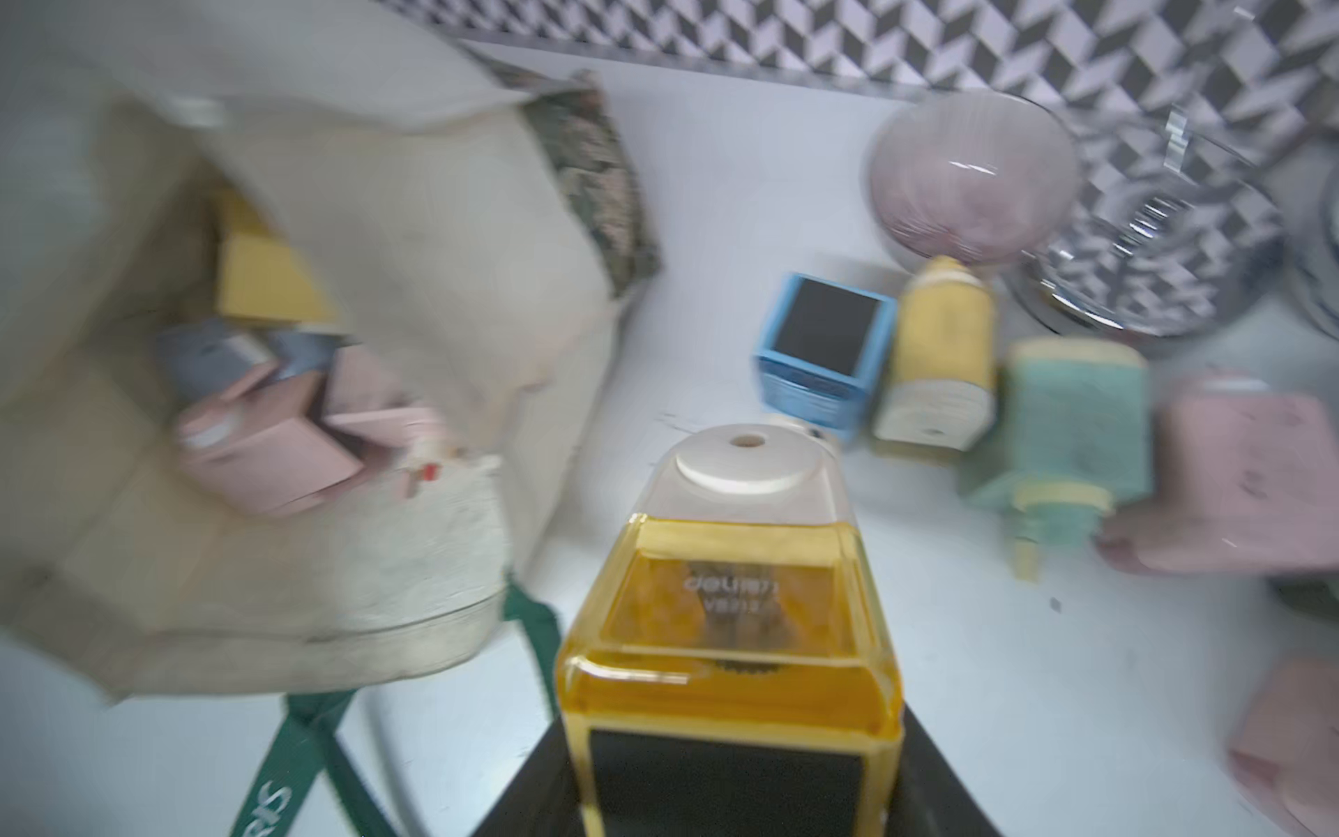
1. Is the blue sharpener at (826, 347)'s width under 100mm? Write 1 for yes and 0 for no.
1
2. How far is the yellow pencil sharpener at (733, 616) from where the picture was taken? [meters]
Depth: 0.067m.
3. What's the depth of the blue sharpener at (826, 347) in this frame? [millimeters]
Close to 221mm.
